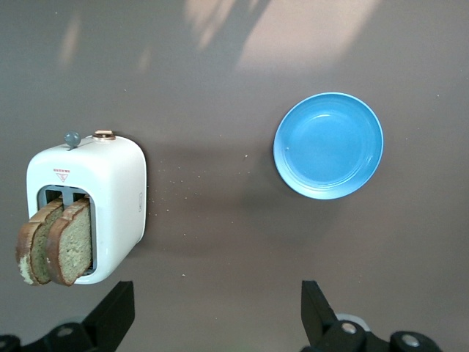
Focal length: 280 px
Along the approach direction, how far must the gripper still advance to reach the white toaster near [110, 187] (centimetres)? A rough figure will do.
About 26 cm
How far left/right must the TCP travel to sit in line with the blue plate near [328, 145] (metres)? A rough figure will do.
0.18 m to the right
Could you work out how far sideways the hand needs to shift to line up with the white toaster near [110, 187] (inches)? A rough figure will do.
7 in to the left
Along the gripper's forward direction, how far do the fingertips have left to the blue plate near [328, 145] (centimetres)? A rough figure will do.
About 38 cm
